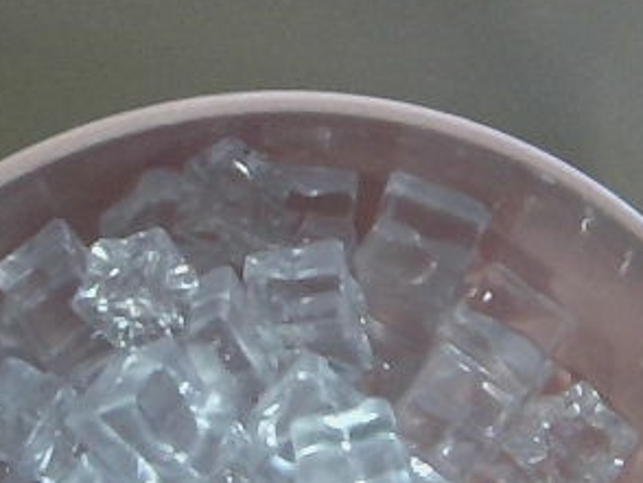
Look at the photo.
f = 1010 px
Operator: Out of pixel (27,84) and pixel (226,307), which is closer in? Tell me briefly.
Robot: Closer: pixel (226,307)
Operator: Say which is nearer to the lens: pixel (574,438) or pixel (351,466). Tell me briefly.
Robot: Closer: pixel (351,466)
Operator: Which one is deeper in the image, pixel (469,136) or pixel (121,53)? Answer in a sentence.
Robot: The farther one is pixel (121,53).
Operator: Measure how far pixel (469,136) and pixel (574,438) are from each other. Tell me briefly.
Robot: approx 9.5 cm
